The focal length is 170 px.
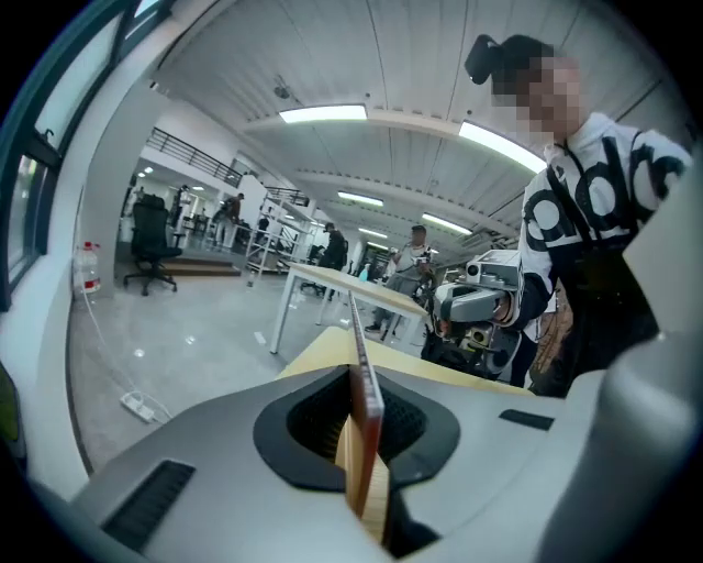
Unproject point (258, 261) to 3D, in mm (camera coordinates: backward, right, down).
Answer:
(-3640, -2180, -560)

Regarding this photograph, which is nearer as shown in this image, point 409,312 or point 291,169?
point 409,312

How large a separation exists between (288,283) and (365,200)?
3.307m

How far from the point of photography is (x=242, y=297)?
1985 millimetres

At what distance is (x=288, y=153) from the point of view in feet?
9.526

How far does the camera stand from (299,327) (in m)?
1.846

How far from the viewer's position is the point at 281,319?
3.860ft

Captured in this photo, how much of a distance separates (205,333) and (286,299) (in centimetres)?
74.8

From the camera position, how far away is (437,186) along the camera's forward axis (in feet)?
8.733

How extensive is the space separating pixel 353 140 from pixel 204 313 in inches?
122.46

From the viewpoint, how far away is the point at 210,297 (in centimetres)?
161.0

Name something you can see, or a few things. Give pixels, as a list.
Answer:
- card stand (356, 330)

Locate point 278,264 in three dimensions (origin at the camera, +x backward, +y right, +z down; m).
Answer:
(-4.127, -1.881, -0.529)

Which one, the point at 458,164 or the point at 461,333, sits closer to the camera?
the point at 461,333

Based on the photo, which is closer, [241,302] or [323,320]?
[241,302]

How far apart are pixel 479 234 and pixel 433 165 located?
235.5cm

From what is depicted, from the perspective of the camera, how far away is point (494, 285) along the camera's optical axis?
173 mm

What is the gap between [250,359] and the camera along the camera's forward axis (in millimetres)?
1046
